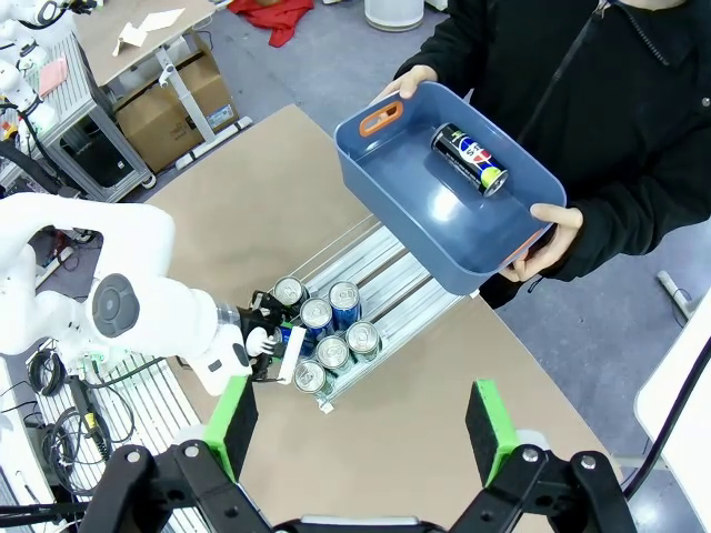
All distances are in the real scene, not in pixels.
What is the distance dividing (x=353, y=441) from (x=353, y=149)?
0.51 meters

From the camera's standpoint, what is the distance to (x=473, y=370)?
0.72 m

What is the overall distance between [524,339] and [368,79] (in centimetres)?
165.1

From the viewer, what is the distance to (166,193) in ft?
3.04

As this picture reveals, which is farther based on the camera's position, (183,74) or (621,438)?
(183,74)

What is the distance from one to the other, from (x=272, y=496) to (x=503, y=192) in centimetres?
67.3

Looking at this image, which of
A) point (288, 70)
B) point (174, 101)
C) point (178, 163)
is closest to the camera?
point (174, 101)

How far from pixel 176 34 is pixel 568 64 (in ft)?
4.95

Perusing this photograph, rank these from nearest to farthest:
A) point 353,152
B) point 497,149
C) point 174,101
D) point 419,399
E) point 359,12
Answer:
point 497,149
point 353,152
point 419,399
point 174,101
point 359,12

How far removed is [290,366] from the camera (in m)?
0.49

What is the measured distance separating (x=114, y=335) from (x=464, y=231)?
18.21 inches

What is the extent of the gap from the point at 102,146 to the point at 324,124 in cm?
125.9

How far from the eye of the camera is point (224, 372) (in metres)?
0.46

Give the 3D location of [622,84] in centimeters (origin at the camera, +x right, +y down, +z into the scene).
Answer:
(35.8, -25.5, 40.1)

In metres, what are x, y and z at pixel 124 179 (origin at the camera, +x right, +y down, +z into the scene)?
(-1.233, -0.525, 1.871)

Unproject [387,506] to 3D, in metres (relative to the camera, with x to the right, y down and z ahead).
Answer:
(0.062, 0.424, 0.651)

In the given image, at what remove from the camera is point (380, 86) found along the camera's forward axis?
211.1cm

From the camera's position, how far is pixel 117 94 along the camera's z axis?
2.01m

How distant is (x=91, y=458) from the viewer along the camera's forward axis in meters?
0.83

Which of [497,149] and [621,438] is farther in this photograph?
[621,438]

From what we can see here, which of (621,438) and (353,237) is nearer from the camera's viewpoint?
(353,237)

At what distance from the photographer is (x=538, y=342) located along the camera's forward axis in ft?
5.27

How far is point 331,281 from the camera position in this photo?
0.80 m
